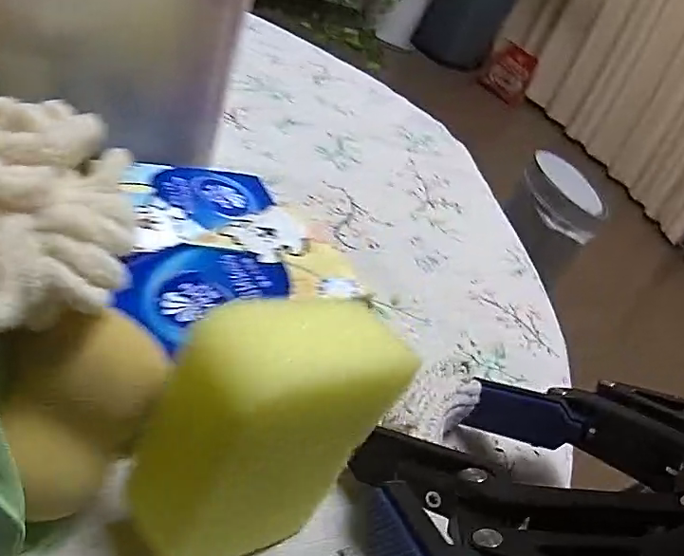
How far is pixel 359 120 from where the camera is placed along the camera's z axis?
0.46m

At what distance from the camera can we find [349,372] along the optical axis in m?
0.13

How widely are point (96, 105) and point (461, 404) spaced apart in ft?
0.58

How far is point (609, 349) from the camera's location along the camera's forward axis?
1506 mm

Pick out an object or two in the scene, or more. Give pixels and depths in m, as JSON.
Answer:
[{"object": "yellow sponge", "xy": [254, 432], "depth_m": 0.120}, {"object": "frosted plastic box", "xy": [112, 24], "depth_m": 0.183}]

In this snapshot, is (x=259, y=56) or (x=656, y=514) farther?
(x=259, y=56)

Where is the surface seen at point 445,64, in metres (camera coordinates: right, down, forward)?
(0.548, -1.027, 2.709)

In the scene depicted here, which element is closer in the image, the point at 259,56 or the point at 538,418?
the point at 538,418

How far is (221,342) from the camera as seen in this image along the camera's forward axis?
12.4 cm

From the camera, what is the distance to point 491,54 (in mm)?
2856

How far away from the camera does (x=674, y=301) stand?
209.6 centimetres

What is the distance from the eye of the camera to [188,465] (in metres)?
0.13

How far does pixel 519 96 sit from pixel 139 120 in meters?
2.87

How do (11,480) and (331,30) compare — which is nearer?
(11,480)

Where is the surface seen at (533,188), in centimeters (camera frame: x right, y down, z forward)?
(40.6, -18.7, 117.1)

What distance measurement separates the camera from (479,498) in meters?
0.15

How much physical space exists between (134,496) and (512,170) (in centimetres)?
205.4

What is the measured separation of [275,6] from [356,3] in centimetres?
35.2
